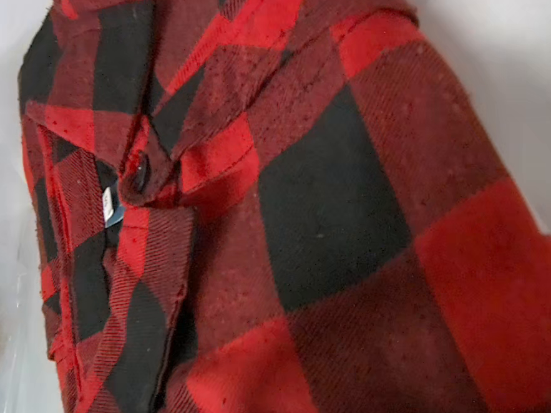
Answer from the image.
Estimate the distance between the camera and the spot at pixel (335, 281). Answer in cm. 10.1 cm
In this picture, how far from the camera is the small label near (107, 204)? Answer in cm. 18.4 cm
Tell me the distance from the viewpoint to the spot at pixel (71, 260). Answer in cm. 19.3 cm
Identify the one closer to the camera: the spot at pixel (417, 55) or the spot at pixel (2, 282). the spot at pixel (417, 55)
